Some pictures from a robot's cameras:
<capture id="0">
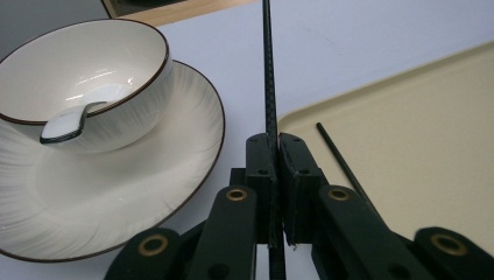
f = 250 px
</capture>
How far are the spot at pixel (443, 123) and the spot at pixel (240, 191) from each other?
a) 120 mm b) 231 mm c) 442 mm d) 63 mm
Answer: b)
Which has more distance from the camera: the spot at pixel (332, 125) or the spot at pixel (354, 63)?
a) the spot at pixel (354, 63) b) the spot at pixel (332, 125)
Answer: a)
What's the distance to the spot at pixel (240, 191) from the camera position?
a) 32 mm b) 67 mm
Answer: b)
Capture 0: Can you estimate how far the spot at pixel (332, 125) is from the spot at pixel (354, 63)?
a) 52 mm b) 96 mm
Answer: b)
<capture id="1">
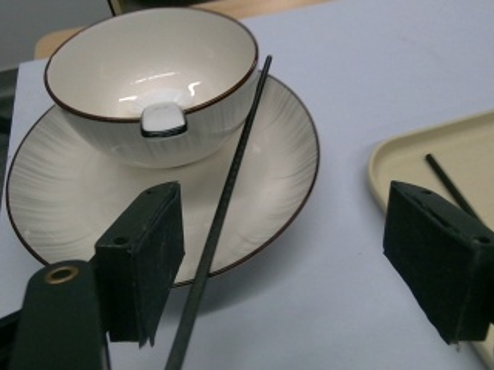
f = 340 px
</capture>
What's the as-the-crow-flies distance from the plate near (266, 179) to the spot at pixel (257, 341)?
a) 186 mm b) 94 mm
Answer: b)
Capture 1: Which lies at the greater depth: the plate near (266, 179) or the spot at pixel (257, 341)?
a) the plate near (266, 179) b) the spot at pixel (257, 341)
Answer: a)
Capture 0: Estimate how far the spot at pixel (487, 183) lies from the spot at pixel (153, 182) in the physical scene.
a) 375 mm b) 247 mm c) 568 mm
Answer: b)
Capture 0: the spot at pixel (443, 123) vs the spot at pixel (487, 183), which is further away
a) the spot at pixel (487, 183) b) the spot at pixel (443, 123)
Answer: b)
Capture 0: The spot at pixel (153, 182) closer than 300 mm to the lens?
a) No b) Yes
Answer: b)
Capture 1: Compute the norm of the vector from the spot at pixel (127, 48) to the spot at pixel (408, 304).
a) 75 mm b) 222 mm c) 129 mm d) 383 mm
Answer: b)
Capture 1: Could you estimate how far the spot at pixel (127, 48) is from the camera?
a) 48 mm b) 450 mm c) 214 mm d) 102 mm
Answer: c)
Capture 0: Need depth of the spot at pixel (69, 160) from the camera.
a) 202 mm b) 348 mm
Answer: a)
